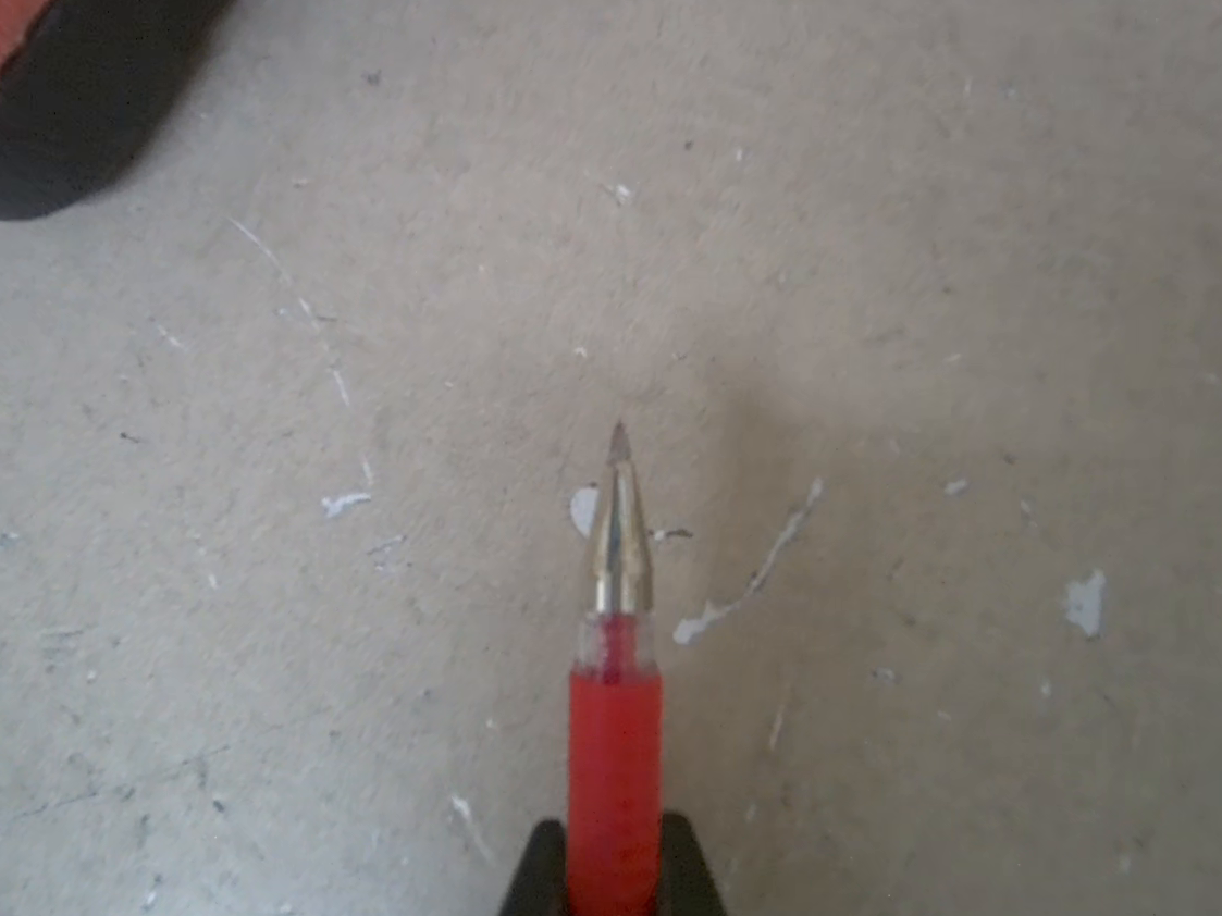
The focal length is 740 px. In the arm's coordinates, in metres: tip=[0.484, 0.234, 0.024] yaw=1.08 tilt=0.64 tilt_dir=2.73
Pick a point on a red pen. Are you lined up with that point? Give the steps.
Red pen: pixel (628, 800)
Where the gripper would land, going straight down: (593, 864)
Offset right in the picture ~ 0.005 m
Offset up in the picture ~ 0.012 m
Picture right, in the arm's axes = (cos(yaw), sin(yaw)) = (cos(1.08), sin(1.08)) = (0.471, 0.882)
Picture up, in the arm's axes = (-sin(yaw), cos(yaw)) = (-0.882, 0.471)
Move = offset right * picture right + offset up * picture up = 0.005 * (0.471, 0.882) + 0.012 * (-0.882, 0.471) = (-0.008, 0.010) m
Goal = tip + move = (0.484, 0.234) + (-0.008, 0.010) = (0.476, 0.244) m
Distance to move = sqrt((-0.008)**2 + 0.010**2) = 0.013 m
Lined up (within 0.02 m)? 0.013 < 0.02, so yes
